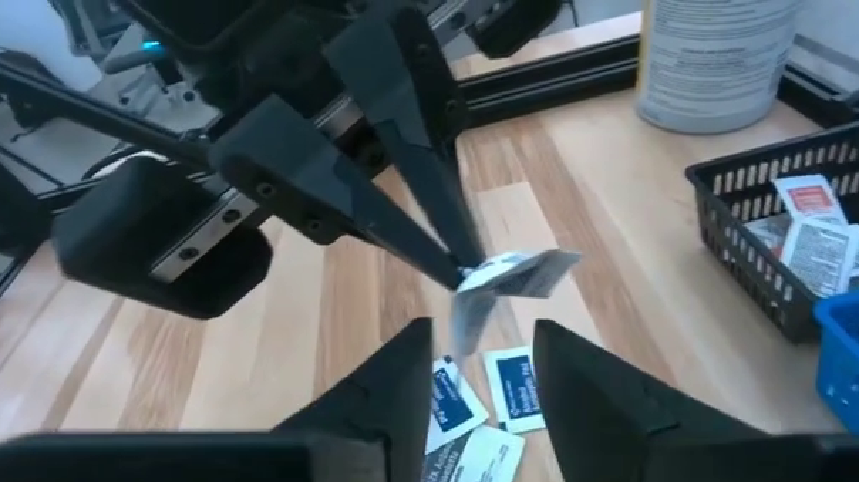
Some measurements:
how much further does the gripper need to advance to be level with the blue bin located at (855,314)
Roughly 77 millimeters ahead of the tips.

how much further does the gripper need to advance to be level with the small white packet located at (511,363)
Roughly 132 millimeters ahead of the tips.

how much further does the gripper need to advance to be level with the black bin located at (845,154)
Roughly 184 millimeters ahead of the tips.

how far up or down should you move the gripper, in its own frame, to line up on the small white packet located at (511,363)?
It's 95 millimeters down in the gripper's frame.

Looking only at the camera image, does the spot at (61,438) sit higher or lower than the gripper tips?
The spot at (61,438) is lower in the camera image.

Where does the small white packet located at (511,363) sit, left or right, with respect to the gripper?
Right.

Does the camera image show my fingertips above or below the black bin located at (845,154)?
In the camera image, the fingertips are below the black bin located at (845,154).

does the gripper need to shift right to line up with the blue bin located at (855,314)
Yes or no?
Yes

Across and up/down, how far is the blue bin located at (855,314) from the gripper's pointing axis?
You'd move 164 millimeters right and 35 millimeters down.

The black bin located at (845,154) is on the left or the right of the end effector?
That's right.

